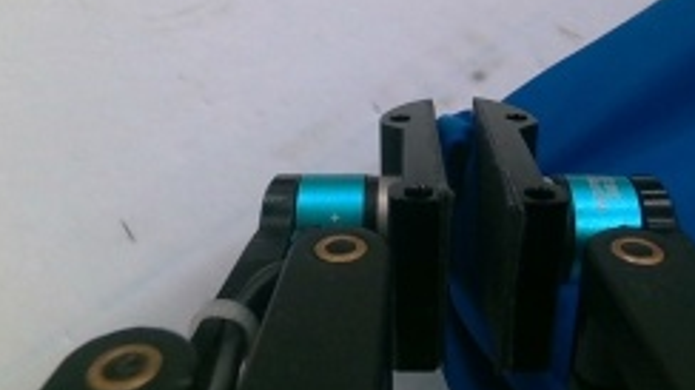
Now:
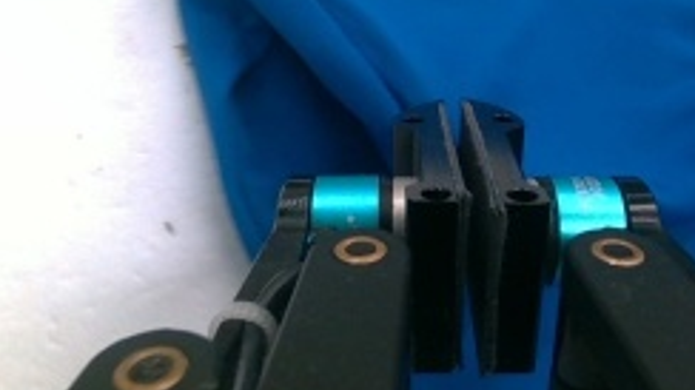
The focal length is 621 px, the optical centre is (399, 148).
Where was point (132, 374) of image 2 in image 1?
on the gripper
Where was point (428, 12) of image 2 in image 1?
hidden
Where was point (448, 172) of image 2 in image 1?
on the gripper
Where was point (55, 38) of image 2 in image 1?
hidden
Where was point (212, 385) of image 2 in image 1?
on the gripper
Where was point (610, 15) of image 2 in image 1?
out of view
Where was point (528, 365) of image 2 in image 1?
on the gripper
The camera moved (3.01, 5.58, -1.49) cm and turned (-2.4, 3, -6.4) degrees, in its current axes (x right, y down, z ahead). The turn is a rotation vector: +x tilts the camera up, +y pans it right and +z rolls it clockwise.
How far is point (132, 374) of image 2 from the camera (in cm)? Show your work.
Match in image 1: it moves with the camera, so can't triangulate
Depth ≈ 5.8 cm
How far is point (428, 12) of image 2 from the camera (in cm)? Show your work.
Match in image 1: hidden, so can't triangulate
Depth ≈ 15.2 cm
